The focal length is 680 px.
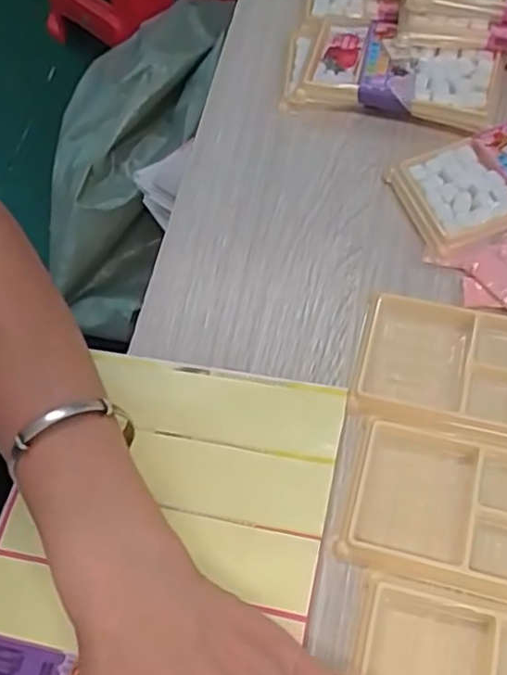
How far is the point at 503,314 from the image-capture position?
39.9 centimetres

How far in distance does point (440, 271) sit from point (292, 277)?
92 millimetres

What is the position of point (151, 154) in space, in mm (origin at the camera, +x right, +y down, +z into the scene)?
(-160, -288, 1093)

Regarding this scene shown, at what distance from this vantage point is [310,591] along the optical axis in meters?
0.335

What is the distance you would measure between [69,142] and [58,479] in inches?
37.87

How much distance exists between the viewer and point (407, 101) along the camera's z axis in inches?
18.45

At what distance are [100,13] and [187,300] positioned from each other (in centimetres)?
118.8

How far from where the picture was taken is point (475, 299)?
0.406m

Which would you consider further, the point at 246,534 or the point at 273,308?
the point at 273,308

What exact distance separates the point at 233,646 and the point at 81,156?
1015mm

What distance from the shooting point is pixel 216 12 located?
1.213m

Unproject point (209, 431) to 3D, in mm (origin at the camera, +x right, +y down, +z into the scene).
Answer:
(-25, 53, 384)

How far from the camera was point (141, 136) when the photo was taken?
1.167 metres

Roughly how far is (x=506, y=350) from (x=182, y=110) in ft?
2.840

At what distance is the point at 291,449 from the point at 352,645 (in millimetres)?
103

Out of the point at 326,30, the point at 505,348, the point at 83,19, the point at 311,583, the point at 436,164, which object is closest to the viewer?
the point at 311,583

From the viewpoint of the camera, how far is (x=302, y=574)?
338mm

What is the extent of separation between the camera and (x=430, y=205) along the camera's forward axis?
43.5cm

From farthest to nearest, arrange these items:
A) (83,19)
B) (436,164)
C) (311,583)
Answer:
(83,19), (436,164), (311,583)

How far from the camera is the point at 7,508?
0.368 m

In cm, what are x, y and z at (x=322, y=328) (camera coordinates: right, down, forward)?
(4.2, -0.5, 41.2)

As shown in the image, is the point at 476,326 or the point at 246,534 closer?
the point at 246,534
